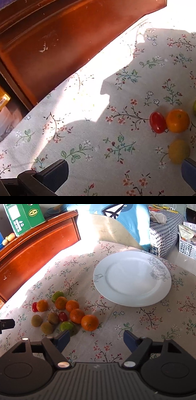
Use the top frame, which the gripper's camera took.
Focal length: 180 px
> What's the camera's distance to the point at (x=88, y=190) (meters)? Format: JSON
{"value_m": 0.202}
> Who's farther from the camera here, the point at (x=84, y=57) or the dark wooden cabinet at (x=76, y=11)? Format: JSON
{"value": "point at (x=84, y=57)"}
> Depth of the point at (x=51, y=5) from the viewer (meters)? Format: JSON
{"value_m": 0.239}
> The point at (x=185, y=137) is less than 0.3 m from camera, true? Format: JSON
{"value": true}
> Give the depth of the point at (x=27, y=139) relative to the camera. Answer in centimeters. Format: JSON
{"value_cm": 26.6}
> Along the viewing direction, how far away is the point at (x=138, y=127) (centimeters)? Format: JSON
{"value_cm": 24.3}
